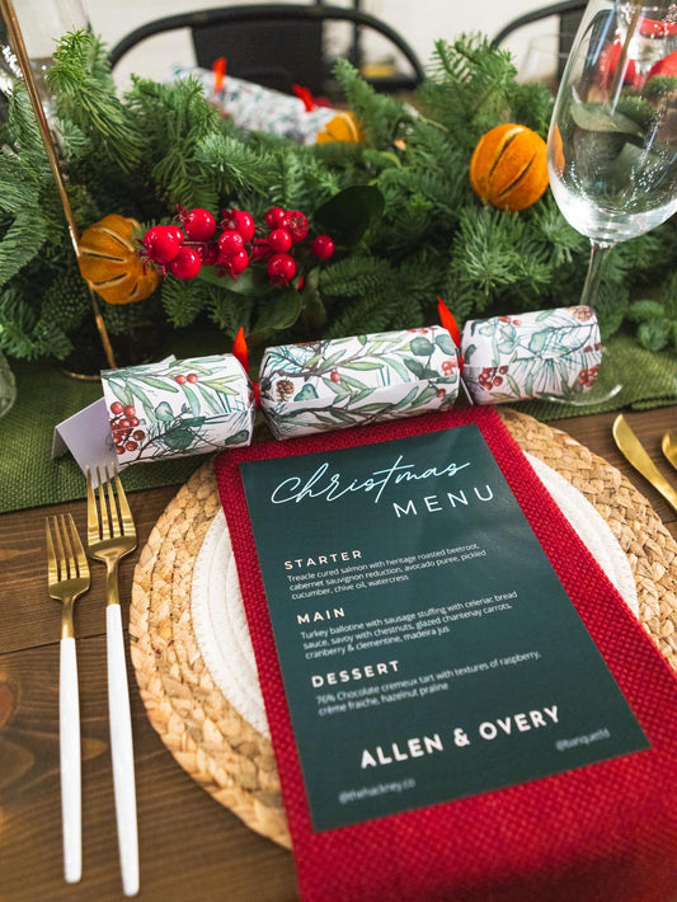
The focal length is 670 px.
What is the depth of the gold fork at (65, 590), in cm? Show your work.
Endpoints: (68, 515), (68, 882)
Real size ≈ 22.8 cm
Apparent size = 882 - 515 = 367 px
Depth = focal length * real size / apparent size = 670 * 22.8 / 367 = 41.6 cm
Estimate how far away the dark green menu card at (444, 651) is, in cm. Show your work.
Endpoints: (408, 436), (485, 793)
Real size ≈ 23.0 cm
Apparent size = sqrt((485 - 408)^2 + (793 - 436)^2) = 365 px
Depth = focal length * real size / apparent size = 670 * 23.0 / 365 = 42.2 cm
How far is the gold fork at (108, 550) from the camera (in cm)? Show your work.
Endpoints: (119, 476), (122, 881)
Real size ≈ 25.7 cm
Apparent size = sqrt((122 - 119)^2 + (881 - 476)^2) = 405 px
Depth = focal length * real size / apparent size = 670 * 25.7 / 405 = 42.5 cm
